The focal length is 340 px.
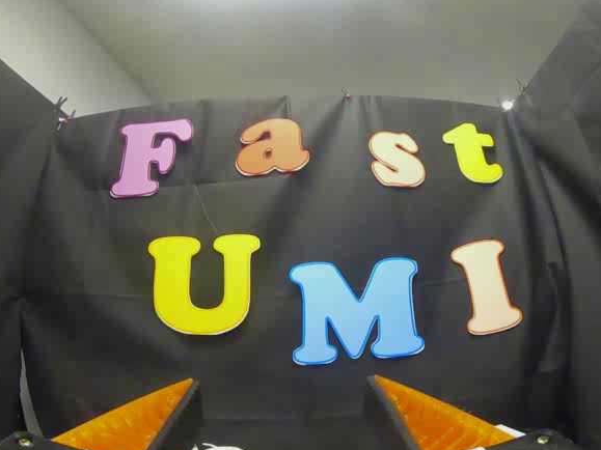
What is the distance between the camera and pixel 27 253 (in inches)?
35.54

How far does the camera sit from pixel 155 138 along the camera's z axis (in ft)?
3.65

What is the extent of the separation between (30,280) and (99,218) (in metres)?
0.36

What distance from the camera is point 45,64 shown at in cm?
132.5

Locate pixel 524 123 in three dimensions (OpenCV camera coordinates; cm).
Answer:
(84.2, -45.3, 102.7)

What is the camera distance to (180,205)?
1.01 meters

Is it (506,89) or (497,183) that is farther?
(506,89)

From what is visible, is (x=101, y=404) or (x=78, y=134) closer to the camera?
(x=101, y=404)

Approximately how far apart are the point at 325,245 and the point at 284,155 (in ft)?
1.21

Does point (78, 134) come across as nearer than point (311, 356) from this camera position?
No

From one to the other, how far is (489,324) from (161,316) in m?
0.94

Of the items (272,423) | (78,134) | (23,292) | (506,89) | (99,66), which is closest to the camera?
(272,423)

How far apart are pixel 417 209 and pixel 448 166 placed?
236mm

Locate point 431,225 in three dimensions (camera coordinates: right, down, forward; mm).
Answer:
(387, -3, 959)

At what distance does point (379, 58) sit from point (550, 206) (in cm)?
184.4

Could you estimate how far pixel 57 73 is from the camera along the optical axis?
144.7 cm

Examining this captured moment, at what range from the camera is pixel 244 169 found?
41.67 inches

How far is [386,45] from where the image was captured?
2.03 metres

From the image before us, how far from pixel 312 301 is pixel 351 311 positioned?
0.11 metres

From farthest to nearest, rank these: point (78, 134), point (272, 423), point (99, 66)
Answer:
1. point (99, 66)
2. point (78, 134)
3. point (272, 423)

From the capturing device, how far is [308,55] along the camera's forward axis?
218.0cm

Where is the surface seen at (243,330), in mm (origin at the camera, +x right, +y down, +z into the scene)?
(-152, 322, 860)

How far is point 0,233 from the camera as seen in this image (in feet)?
2.56
